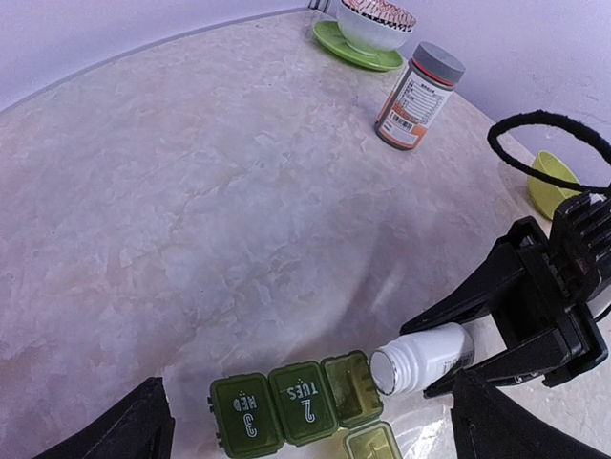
[request] I'm trying to figure out where the white bottle is compared to the tips of the gripper fingers. Can you give me x, y, z in centimeters? The axes follow the camera: x right, y down, z forward.
[reply] (4.8, 1.6, 5.9)
